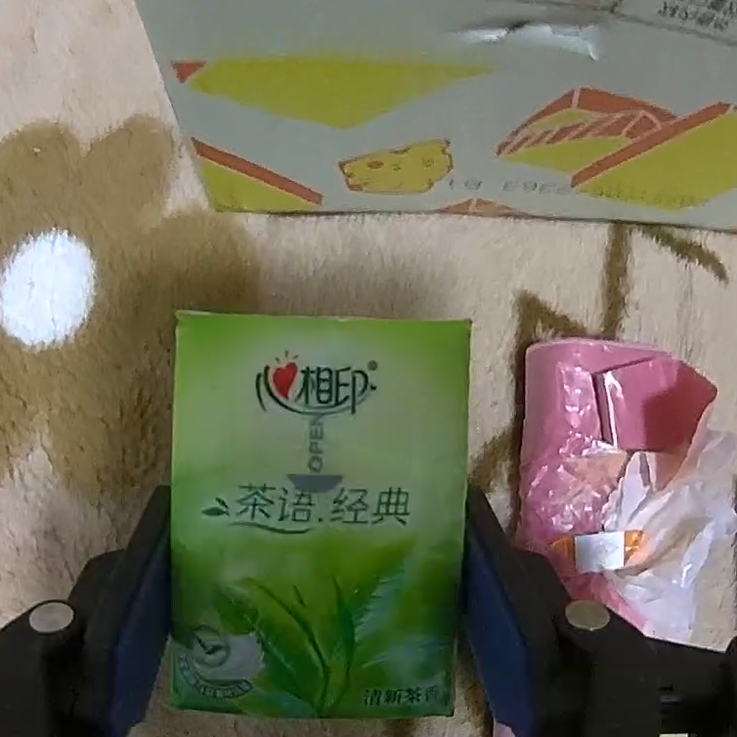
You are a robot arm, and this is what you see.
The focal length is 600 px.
width of the green tissue pack? Tell me briefly.
Answer: I'd say 47 millimetres.
